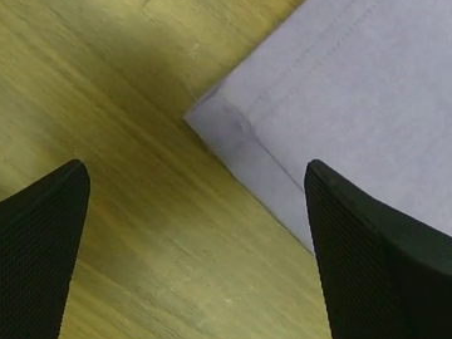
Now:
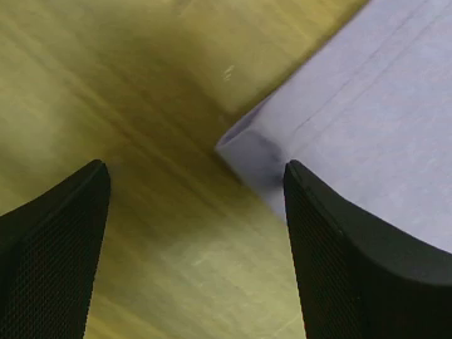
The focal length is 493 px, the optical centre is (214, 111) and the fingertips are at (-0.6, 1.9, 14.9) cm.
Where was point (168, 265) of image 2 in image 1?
[143, 230]
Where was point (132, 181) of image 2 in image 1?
[107, 150]
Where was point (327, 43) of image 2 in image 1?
[281, 24]
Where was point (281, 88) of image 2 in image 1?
[242, 63]
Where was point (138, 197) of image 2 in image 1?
[113, 166]
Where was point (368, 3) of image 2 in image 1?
out of view
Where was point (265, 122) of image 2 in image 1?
[227, 94]
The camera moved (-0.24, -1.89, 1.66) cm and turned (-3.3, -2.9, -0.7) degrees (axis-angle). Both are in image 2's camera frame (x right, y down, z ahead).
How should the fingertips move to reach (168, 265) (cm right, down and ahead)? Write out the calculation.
Match in image 1: (143, 230)
Lens distortion: small
Without the rotation = (143, 230) rotated by (3.3, 2.9, 0.7) degrees = (168, 199)
Parallax in y = 199 - 265 = -66 px
Pixels from centre = 199 - 111 = 88 px
Depth = (focal length × move down - pixels from centre × move ahead) / parallax = (493 × (-1.89) - 88 × 1.66) / (-66) = (-931.77 - 146.08) / (-66) = -1077.85 / (-66) = 16.3 cm
Right of the camera = (x - centre x) × depth / focal length = (168 - 214) × 16.3 / 493 = -1.5 cm
Down from the camera = (y - centre y) × depth / focal length = (265 - 111) × 16.3 / 493 = 5.1 cm
From the fingertips = (right, down, depth) - fingertips = (-1.5, 5.1, 16.3) - (-0.6, 1.9, 14.9) = (-0.9, 3.2, 1.4) cm
Between the fingers? no
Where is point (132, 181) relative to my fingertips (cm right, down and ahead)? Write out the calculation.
Match in image 1: (107, 150)
Lens distortion: small
Without the rotation = (107, 150) rotated by (3.3, 2.9, 0.7) degrees = (133, 120)
Parallax in y = 120 - 181 = -61 px
Pixels from centre = 120 - 111 = 9 px
Depth = (focal length × move down - pixels from centre × move ahead) / parallax = (493 × (-1.89) - 9 × 1.66) / (-61) = (-931.77 - 14.94) / (-61) = -946.71 / (-61) = 15.5 cm
Right of the camera = (x - centre x) × depth / focal length = (132 - 214) × 15.5 / 493 = -2.6 cm
Down from the camera = (y - centre y) × depth / focal length = (181 - 111) × 15.5 / 493 = 2.2 cm
From the fingertips = (right, down, depth) - fingertips = (-2.6, 2.2, 15.5) - (-0.6, 1.9, 14.9) = (-2.0, 0.3, 0.6) cm
Between the fingers? yes
